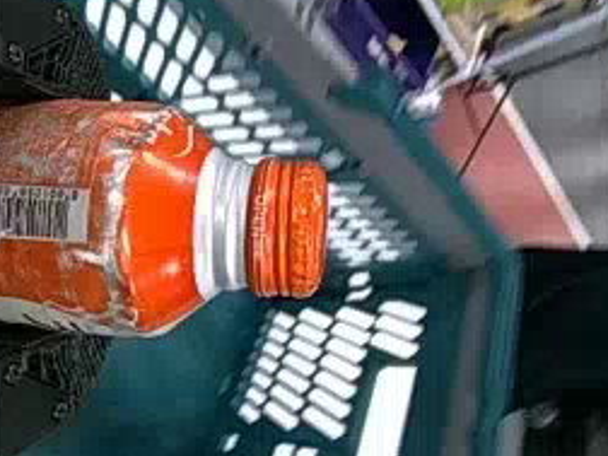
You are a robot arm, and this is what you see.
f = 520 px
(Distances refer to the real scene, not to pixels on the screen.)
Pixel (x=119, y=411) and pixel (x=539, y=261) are 225.6 cm apart.
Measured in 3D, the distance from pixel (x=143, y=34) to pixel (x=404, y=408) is 27.0 cm.
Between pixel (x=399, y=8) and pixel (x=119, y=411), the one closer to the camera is pixel (x=119, y=411).
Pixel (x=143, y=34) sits 27.6 cm from the camera.
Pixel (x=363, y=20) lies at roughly 152.3 cm from the camera.
